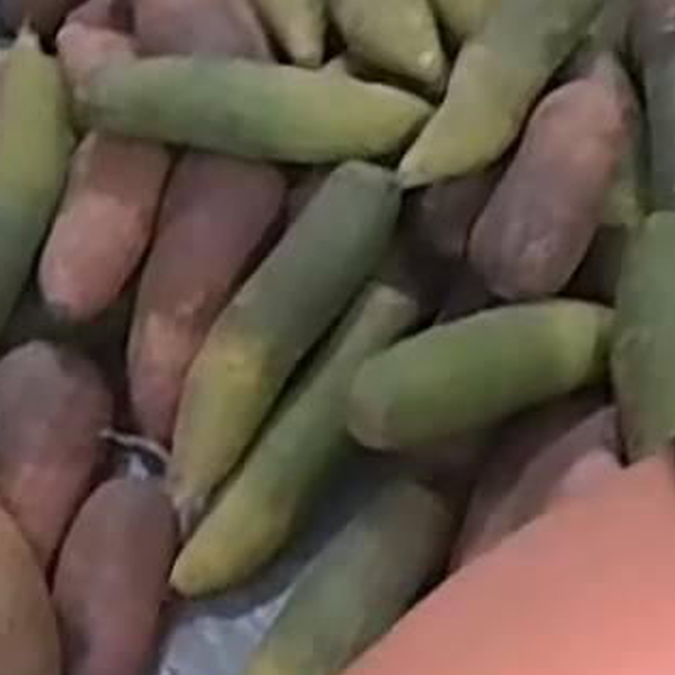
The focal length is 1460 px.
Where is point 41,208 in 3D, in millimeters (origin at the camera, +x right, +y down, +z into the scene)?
(-173, -75, 846)

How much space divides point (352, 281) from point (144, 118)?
15.9 centimetres

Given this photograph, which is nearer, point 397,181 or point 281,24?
point 397,181

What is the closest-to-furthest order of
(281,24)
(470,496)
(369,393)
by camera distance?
(369,393) < (470,496) < (281,24)

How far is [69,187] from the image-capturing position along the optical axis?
877 millimetres

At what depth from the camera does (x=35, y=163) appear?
0.853 meters

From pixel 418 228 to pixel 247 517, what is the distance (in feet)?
0.689

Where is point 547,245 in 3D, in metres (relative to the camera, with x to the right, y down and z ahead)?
(0.113, -0.050, 0.791)

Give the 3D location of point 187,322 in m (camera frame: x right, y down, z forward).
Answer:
(-0.088, -0.009, 0.848)

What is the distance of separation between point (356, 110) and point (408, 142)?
0.035 metres

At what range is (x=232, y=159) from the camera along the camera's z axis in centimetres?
87.1

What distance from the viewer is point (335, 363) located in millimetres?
826

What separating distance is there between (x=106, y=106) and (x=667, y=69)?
32.5 centimetres

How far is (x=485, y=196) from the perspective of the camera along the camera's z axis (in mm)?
834

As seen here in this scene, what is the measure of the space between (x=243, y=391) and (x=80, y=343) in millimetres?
117

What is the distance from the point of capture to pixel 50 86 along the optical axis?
34.63 inches

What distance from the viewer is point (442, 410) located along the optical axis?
763 mm

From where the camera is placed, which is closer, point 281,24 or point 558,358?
point 558,358

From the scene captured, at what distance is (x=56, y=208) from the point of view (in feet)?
2.800

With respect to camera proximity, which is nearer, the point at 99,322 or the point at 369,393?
the point at 369,393

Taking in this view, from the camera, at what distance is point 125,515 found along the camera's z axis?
79.7cm

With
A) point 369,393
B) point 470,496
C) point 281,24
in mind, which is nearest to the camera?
point 369,393

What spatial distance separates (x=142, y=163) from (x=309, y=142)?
109mm
